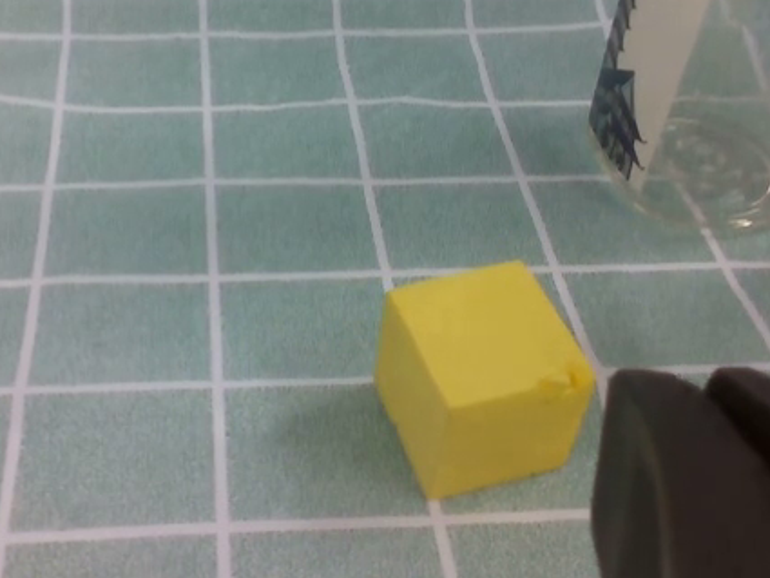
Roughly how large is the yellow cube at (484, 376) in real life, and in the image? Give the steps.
Real span ~ 4.8 cm
Edge pixels: (458, 275), (511, 480)
Span in the image = sqrt((511 - 458)**2 + (480 - 275)**2) = 212 px
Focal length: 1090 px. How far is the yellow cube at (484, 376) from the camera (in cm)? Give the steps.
Distance = focal length * real span / span in the image = 1090 * 4.8 / 212 = 24.7 cm
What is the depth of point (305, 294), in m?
0.294
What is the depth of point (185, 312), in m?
0.288
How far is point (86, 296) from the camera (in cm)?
29.1
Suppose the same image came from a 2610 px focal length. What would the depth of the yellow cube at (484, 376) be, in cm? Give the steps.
Distance = focal length * real span / span in the image = 2610 * 4.8 / 212 = 59.1 cm
